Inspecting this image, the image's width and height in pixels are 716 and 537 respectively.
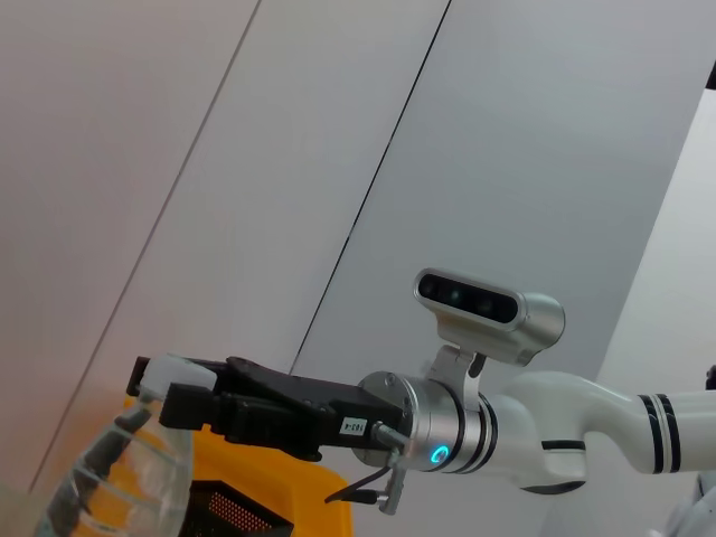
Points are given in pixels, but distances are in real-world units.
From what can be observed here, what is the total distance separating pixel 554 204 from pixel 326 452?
1.557ft

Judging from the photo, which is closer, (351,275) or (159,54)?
(159,54)

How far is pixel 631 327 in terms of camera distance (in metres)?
2.462

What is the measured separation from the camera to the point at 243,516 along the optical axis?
499 millimetres

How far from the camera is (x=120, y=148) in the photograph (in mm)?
584

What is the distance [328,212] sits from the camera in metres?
0.942

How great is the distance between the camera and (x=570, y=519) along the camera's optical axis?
231.2 centimetres

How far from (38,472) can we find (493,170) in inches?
27.08

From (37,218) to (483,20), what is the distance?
0.742 m

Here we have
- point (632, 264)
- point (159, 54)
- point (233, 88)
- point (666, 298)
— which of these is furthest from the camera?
point (666, 298)

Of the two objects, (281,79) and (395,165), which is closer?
(281,79)

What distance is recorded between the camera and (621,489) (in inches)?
89.63

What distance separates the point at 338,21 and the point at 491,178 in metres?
0.322

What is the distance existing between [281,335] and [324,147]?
267 millimetres

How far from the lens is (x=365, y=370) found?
982 mm

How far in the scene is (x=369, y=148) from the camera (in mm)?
984

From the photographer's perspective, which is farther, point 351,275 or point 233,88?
point 351,275

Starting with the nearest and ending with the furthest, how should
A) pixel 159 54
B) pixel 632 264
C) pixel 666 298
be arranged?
pixel 159 54 < pixel 632 264 < pixel 666 298

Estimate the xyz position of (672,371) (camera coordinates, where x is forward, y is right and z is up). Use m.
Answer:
(2.399, 1.122, -0.351)

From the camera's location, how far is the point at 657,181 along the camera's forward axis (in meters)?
0.917

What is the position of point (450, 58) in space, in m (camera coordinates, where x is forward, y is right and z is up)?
(1.033, 0.150, 0.321)

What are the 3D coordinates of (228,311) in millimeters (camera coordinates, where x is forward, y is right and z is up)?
(813, -146, -48)

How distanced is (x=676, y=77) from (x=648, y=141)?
9.6cm
